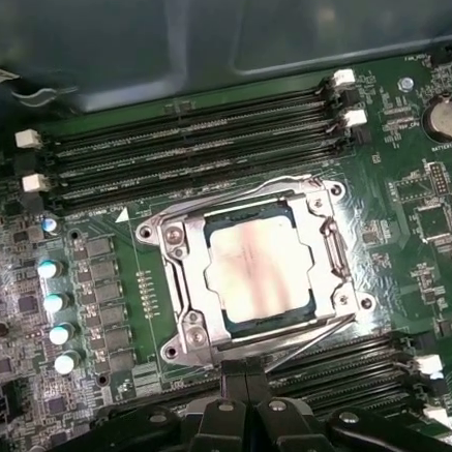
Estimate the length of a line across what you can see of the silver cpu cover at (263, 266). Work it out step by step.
Physical span ≈ 8.4 cm
Opposite edges: (168, 289), (344, 248)
Span in the image = √((344 − 168)² + (289 − 248)²) = 181 px
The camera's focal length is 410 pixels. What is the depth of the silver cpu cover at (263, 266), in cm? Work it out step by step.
Depth = focal length × physical span ÷ span in the image = 410 × 8.4 ÷ 181 = 19.0 cm
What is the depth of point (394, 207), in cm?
20.3
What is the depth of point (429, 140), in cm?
21.0
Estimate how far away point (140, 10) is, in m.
0.139
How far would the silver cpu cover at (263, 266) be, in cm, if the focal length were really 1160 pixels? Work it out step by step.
Depth = focal length × physical span ÷ span in the image = 1160 × 8.4 ÷ 181 = 53.8 cm
